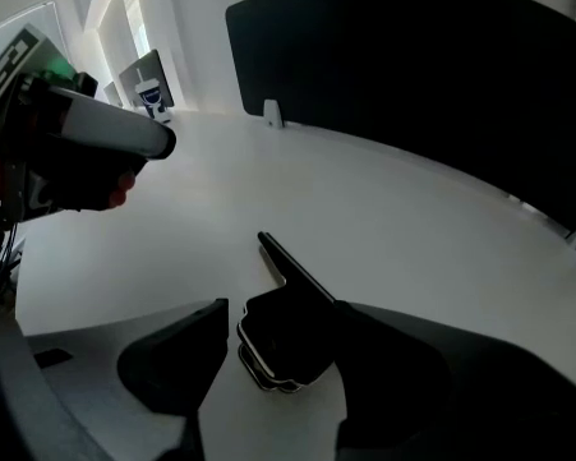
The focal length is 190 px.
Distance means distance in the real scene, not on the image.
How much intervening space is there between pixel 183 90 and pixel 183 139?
1.387ft

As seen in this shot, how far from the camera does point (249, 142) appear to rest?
1.153ft

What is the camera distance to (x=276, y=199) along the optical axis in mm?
244

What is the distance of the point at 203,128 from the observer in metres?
0.44

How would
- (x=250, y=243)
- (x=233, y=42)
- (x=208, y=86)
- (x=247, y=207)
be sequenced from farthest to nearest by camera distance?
(x=208, y=86) > (x=233, y=42) > (x=247, y=207) > (x=250, y=243)

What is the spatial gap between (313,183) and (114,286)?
11.30 inches

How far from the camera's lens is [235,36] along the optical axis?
0.869ft

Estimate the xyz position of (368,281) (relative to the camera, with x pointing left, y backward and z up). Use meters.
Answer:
(-0.073, -0.170, -0.047)

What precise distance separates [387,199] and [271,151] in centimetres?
20.8

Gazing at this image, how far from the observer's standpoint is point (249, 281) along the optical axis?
0.584ft

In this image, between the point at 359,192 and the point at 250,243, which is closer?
the point at 250,243

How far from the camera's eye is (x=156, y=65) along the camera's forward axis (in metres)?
0.46

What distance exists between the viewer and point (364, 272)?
17.5cm

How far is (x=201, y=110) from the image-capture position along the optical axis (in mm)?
617

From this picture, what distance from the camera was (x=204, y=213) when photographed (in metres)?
0.24

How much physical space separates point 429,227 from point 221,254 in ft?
0.77

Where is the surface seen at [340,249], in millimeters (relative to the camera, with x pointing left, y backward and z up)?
(-53, -193, -20)

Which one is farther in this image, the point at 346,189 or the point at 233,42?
the point at 233,42

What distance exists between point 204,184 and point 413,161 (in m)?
0.34

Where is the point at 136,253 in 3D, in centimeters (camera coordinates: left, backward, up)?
(19.2, -20.5, -3.4)

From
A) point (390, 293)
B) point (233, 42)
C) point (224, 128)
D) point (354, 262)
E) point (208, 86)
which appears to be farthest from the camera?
point (208, 86)

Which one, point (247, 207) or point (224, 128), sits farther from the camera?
point (224, 128)
